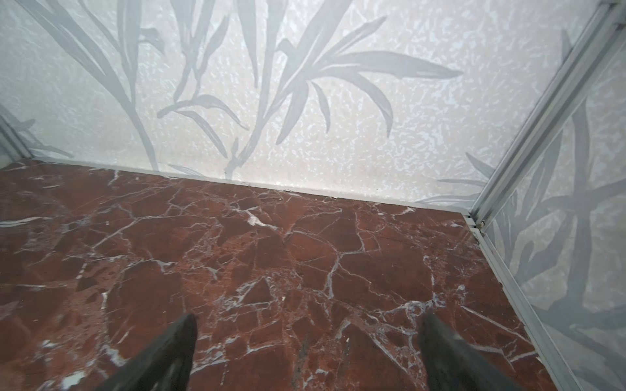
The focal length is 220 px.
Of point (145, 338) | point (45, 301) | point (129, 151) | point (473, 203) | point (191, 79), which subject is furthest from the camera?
point (129, 151)

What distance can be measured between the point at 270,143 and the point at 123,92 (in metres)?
0.336

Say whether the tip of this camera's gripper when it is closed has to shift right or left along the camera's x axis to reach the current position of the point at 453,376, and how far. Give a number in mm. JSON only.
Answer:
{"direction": "right", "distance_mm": 51}

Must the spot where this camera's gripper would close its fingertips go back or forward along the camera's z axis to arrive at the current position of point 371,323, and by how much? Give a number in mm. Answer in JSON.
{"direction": "forward", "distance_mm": 213}

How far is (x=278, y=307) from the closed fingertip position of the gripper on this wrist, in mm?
249

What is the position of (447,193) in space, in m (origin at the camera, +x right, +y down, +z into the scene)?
(0.326, -0.008, 0.502)

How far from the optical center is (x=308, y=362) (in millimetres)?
271

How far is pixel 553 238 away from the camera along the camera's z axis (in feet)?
1.167

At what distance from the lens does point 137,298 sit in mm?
323

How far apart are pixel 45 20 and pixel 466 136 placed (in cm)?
83.4

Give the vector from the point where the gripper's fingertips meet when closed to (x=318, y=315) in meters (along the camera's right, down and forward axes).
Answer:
(0.020, 0.107, 0.218)

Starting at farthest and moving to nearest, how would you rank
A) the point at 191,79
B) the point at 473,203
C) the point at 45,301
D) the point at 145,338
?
the point at 473,203
the point at 191,79
the point at 45,301
the point at 145,338

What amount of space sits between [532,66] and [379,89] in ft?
0.767

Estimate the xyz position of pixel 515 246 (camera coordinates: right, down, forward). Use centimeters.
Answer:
(40.4, 8.8, 42.1)

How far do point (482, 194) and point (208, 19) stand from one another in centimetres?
63.3

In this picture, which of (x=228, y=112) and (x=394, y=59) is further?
(x=228, y=112)

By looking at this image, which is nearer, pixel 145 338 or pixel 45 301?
pixel 145 338

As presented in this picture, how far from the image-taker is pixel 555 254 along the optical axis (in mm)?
350

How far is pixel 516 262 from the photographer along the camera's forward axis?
0.415 m

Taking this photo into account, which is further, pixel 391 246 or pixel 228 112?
pixel 228 112

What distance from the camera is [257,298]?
328 millimetres

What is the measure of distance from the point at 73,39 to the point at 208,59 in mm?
276

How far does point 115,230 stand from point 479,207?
29.49 inches

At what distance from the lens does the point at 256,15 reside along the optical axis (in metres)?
0.370

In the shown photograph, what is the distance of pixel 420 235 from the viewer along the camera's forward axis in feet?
1.408

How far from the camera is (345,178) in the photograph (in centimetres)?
52.3

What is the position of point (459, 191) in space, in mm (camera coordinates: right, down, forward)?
(348, -12, 495)
